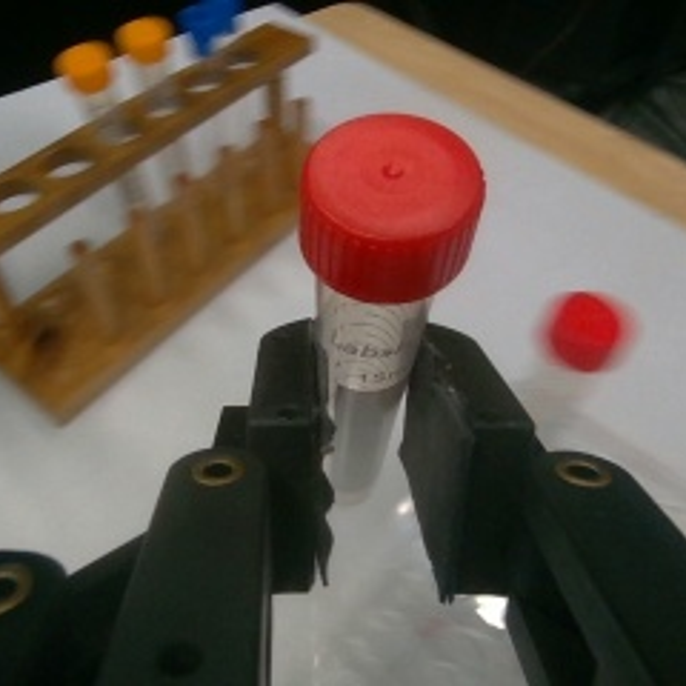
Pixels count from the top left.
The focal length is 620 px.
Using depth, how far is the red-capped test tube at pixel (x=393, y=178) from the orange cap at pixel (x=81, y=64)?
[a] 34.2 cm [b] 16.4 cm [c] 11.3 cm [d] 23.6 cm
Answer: [d]
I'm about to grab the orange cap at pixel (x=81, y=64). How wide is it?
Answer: 2.1 cm
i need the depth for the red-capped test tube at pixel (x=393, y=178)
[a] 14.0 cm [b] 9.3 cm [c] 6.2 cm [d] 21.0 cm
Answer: [c]
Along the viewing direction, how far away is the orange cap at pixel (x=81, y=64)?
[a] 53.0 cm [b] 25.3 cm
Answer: [b]
